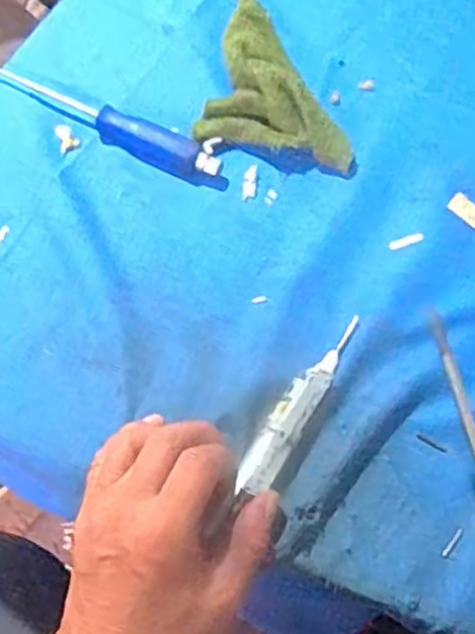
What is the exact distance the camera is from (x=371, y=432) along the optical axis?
0.397 m

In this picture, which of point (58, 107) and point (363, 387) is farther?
point (58, 107)

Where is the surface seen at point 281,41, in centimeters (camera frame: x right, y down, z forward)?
(3.4, -20.7, 54.4)

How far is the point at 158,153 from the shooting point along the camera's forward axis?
47.5 centimetres

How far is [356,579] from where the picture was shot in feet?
1.203

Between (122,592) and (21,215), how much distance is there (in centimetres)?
24.6

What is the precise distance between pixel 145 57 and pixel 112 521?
1.131 feet

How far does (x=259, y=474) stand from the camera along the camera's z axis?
375mm

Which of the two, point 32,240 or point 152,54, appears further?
point 152,54

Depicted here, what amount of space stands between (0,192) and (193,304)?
0.482ft

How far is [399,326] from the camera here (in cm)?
42.9

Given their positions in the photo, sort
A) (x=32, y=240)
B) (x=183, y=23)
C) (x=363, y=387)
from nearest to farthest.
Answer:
1. (x=363, y=387)
2. (x=32, y=240)
3. (x=183, y=23)

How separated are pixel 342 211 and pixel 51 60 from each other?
0.239 m

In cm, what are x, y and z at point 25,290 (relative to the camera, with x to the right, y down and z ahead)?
(-12.7, -1.6, 43.8)

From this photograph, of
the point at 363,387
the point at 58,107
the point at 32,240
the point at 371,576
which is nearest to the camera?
the point at 371,576

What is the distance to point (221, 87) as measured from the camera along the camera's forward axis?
0.533m

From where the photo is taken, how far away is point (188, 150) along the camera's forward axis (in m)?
0.479

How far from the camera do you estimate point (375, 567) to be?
370 millimetres

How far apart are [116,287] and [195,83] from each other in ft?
0.593

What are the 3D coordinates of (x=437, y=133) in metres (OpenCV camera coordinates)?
(0.144, -0.132, 0.517)

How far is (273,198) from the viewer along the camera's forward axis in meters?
0.482

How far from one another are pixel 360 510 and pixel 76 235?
23.9 cm
